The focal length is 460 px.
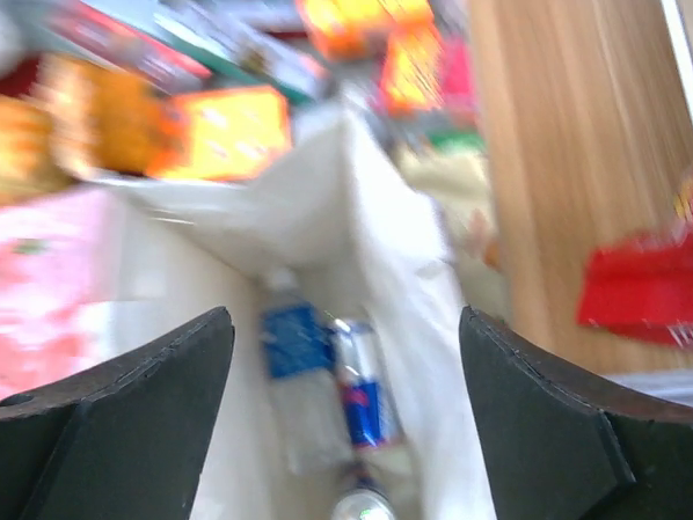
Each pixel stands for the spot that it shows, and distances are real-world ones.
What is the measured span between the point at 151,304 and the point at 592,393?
0.754 feet

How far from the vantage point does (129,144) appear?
0.476m

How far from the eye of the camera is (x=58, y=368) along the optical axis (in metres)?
0.433

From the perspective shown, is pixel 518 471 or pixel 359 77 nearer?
pixel 518 471

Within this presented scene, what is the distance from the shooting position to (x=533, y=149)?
0.299 metres

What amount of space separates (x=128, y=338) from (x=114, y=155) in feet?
1.018

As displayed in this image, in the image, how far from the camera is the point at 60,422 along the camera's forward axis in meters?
0.067

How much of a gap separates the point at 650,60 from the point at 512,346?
325 millimetres

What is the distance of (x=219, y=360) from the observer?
0.137m

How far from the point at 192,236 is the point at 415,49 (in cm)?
40.9

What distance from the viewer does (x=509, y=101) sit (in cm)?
31.0

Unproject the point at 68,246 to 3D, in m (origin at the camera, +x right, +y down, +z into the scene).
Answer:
(-0.253, -0.013, 0.420)

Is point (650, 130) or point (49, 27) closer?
point (650, 130)

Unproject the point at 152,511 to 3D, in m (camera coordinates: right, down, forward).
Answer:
(-0.040, 0.052, 0.094)

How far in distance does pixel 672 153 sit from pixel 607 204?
0.062 meters

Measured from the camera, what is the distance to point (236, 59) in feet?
1.771

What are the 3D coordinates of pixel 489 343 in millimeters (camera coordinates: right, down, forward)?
(36, 21, 114)

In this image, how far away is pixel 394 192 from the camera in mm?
241

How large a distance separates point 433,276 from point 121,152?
39.0 cm

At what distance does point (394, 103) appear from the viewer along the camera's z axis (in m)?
0.548

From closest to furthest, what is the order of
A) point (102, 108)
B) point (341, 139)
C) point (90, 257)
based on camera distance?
point (341, 139)
point (90, 257)
point (102, 108)

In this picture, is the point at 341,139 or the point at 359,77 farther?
the point at 359,77

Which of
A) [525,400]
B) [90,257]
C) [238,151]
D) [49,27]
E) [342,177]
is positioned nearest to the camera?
[525,400]
